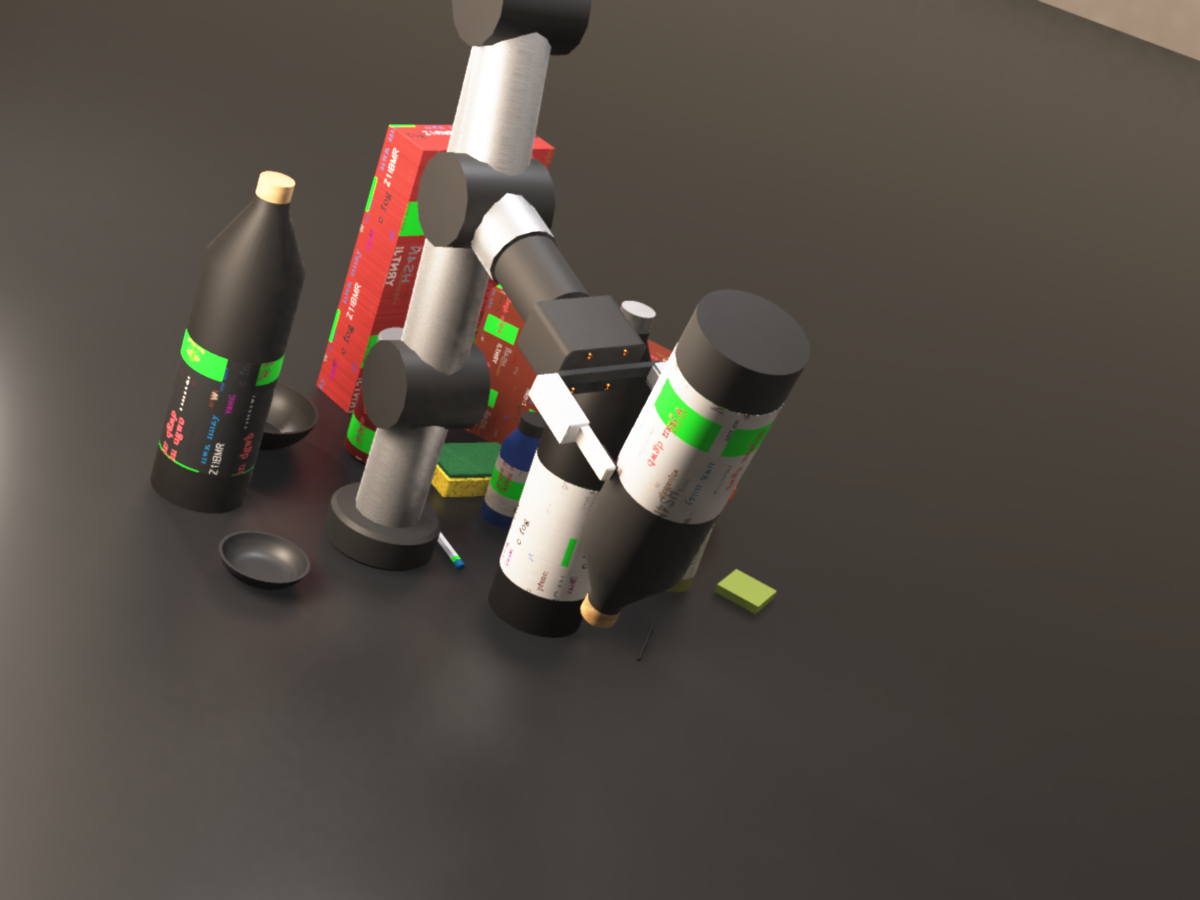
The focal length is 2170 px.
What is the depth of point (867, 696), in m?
2.023
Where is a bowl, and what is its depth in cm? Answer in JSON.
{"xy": [263, 559], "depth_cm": 190.2}
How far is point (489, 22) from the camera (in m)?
1.754
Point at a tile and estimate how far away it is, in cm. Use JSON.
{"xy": [745, 591], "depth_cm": 211.0}
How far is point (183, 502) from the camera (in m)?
1.941
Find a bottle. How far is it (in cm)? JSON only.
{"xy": [512, 471], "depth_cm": 206.3}
